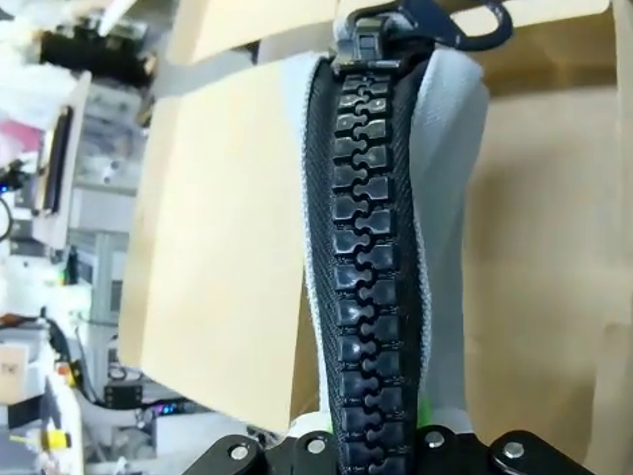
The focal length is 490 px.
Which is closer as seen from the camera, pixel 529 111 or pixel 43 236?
pixel 529 111

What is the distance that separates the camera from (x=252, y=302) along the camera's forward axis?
12.45 inches

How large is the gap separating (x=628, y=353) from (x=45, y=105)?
388.0cm

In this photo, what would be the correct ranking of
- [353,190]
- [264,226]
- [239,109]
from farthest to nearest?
[239,109], [264,226], [353,190]

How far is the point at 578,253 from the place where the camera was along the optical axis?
242 mm

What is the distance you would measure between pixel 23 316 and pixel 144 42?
2.77 metres

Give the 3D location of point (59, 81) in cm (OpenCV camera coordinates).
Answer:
(-190.2, -115.7, 317.4)

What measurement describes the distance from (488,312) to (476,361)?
0.03 metres

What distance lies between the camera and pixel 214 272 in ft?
1.13

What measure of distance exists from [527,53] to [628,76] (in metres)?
0.08

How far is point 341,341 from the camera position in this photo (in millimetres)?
99

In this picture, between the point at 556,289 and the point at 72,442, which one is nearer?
the point at 556,289

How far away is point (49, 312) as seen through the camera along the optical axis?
1.62 metres

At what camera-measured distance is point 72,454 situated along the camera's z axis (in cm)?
161.2

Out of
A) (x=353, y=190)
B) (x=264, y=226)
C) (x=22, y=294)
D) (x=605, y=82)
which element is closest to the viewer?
(x=353, y=190)

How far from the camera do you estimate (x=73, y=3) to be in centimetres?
152.1

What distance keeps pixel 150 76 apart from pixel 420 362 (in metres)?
3.94

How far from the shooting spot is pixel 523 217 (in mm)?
271

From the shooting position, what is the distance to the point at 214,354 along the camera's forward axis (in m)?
0.33

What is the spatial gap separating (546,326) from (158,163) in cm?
33.5

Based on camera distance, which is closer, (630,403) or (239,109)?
(630,403)

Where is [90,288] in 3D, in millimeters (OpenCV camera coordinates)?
(-808, 174, 1628)

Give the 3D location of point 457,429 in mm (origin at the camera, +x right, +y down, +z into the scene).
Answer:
(34, 48, 112)
